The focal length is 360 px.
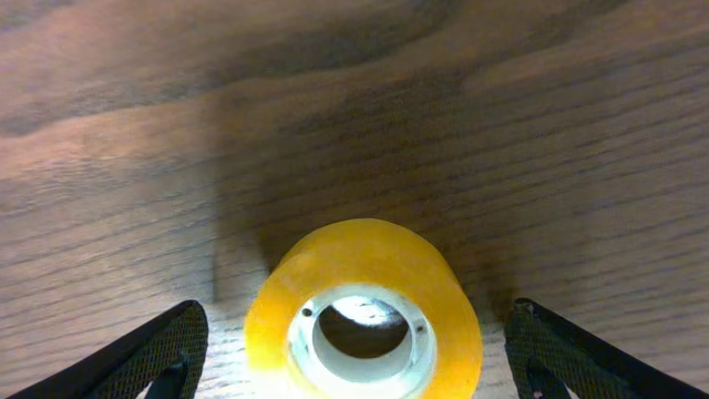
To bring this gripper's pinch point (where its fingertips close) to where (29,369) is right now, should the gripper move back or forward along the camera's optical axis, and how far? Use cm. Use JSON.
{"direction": "forward", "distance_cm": 2.3}

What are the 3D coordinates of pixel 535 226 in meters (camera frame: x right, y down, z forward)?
(0.048, 0.007, 0.093)

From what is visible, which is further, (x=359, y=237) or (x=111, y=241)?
(x=111, y=241)

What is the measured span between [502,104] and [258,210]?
0.226ft

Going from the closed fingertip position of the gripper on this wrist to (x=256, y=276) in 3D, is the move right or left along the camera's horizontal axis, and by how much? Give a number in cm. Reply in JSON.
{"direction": "left", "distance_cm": 2.7}

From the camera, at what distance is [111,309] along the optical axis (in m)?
0.11

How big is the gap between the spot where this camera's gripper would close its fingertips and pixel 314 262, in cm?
2.6

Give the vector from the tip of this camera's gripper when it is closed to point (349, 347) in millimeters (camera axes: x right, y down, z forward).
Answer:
(0, 9, 10)

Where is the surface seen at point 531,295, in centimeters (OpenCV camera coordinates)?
(4.9, 2.6, 9.7)

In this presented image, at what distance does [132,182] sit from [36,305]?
0.180 ft

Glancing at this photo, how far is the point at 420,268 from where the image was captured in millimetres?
79

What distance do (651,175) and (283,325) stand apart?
97 millimetres

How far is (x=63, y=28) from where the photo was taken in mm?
94

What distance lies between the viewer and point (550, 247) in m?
0.09

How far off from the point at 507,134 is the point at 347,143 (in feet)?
0.13

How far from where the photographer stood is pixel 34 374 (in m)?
0.12

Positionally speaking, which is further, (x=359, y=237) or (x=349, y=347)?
(x=349, y=347)

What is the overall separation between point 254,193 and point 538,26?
82 mm

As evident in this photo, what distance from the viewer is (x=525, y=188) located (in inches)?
3.61

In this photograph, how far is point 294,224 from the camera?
0.10 metres

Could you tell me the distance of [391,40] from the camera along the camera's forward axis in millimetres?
88

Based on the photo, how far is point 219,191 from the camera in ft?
0.33

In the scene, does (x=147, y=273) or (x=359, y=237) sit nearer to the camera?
(x=359, y=237)

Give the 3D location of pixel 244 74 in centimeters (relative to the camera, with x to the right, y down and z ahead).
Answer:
(-2.8, -3.2, 9.2)

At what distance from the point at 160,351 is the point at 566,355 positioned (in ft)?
0.27
